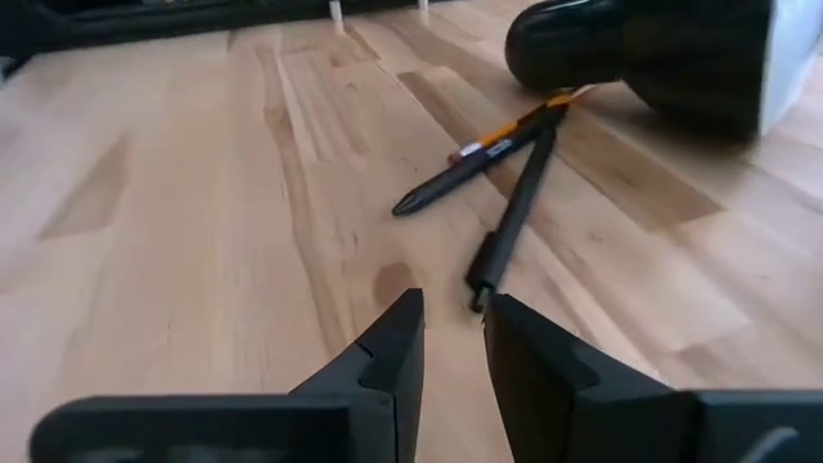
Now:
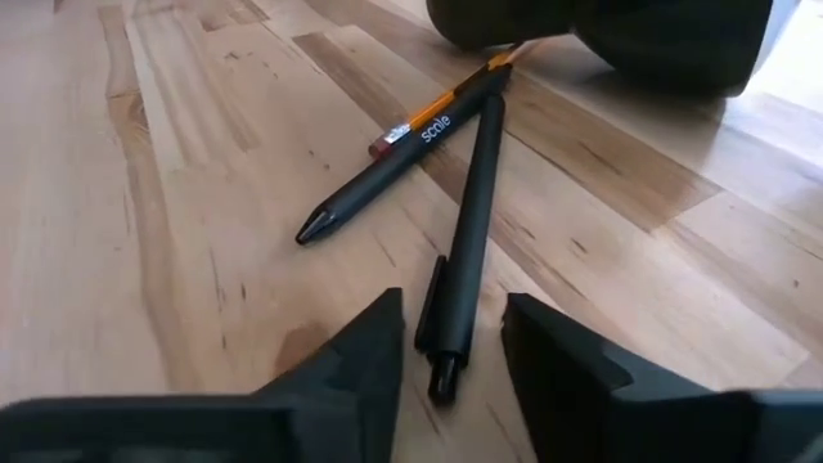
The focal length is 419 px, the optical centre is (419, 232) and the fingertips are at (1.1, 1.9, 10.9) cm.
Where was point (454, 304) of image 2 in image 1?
[493, 257]
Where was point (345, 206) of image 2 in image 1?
[427, 194]
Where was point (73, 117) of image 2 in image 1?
[246, 124]
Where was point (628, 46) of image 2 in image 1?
[663, 95]
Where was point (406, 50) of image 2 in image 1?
[485, 88]
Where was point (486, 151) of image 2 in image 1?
[534, 167]
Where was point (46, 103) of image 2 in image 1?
[229, 113]
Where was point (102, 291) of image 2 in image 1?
[273, 230]
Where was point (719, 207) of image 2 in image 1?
[717, 221]
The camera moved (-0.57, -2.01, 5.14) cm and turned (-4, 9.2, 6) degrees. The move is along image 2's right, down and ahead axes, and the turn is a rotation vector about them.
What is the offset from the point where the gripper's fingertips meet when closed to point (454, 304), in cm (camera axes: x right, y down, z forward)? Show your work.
In image 1: (493, 257)
Lens distortion: small
Corrected for the turn = (493, 257) rotated by (4, -9.2, -6) degrees = (426, 223)
Disparity in y = 223 − 304 = -81 px
Pixels from centre = 223 − 232 = -9 px
Depth = (focal length × move down − pixels from centre × move ahead) ÷ disparity = (419 × (-2.01) − (-9) × 5.14) ÷ (-81) = (-842.19 − (-46.26)) ÷ (-81) = -795.93 ÷ (-81) = 9.8 cm
Right of the camera = (x − centre x) × depth ÷ focal length = (454 − 419) × 9.8 ÷ 419 = 0.8 cm
Down from the camera = (y − centre y) × depth ÷ focal length = (304 − 232) × 9.8 ÷ 419 = 1.7 cm
From the fingertips = (right, down, depth) − fingertips = (0.8, 1.7, 9.8) − (1.1, 1.9, 10.9) = (-0.3, -0.2, -1.1) cm
Would the fingertips close on that exact spot? yes
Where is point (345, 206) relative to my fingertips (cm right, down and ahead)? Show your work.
In image 1: (427, 194)
Lens distortion: small
Corrected for the turn = (427, 194) rotated by (4, -9.2, -6) degrees = (354, 167)
Disparity in y = 167 − 206 = -39 px
Pixels from centre = 167 − 232 = -65 px
Depth = (focal length × move down − pixels from centre × move ahead) ÷ disparity = (419 × (-2.01) − (-65) × 5.14) ÷ (-39) = (-842.19 − (-334.1)) ÷ (-39) = -508.09 ÷ (-39) = 13.0 cm
Right of the camera = (x − centre x) × depth ÷ focal length = (345 − 419) × 13.0 ÷ 419 = -2.3 cm
Down from the camera = (y − centre y) × depth ÷ focal length = (206 − 232) × 13.0 ÷ 419 = -0.8 cm
From the fingertips = (right, down, depth) − fingertips = (-2.3, -0.8, 13.0) − (1.1, 1.9, 10.9) = (-3.4, -2.7, 2.1) cm
Would the fingertips close on that exact spot? no
